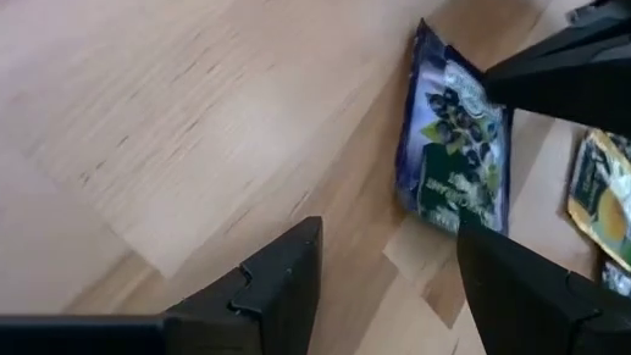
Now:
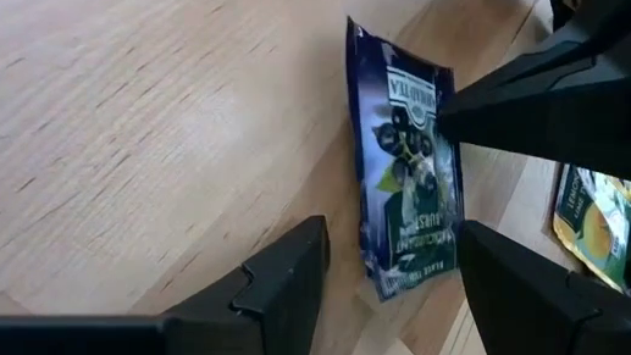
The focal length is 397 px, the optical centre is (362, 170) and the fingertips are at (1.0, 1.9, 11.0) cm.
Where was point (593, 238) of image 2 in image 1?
[608, 222]
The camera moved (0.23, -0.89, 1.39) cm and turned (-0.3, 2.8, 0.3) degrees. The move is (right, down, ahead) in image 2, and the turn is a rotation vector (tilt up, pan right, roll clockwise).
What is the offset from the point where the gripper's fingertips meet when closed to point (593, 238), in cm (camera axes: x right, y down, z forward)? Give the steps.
In image 1: (608, 222)
Lens distortion: small
With the camera's turn undone = (608, 222) rotated by (0.3, -2.8, -0.3) degrees = (582, 217)
Shift in y = 217 - 238 = -21 px
Pixels from centre = 217 - 170 = 47 px
Depth = (focal length × move down - pixels from centre × move ahead) / shift = (397 × (-0.89) - 47 × 1.39) / (-21) = (-353.33 - 65.33) / (-21) = -418.66 / (-21) = 19.9 cm
Right of the camera ≈ 11.7 cm
Down from the camera ≈ 3.5 cm
From the fingertips = (right, down, depth) - fingertips = (11.7, 3.5, 19.9) - (1.0, 1.9, 11.0) = (10.7, 1.6, 8.9) cm
If I closed now, would that point be between the fingertips? no
